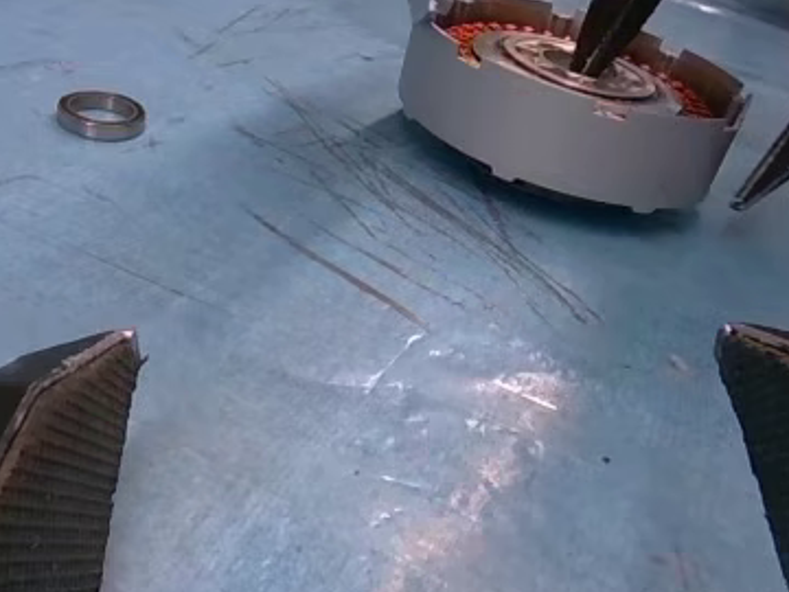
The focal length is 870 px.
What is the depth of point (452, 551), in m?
0.119
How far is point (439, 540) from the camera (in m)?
0.120
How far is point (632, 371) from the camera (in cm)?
16.6
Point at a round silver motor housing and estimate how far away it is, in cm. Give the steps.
Location: (557, 139)
Opposite edges: (406, 54), (724, 153)
Size in the image = sqrt((724 - 406)**2 + (153 - 54)**2) = 333 px
Actual size ~ 8.5 cm
Distance = focal length * actual size / size in the image = 870 * 8.5 / 333 = 22.2 cm
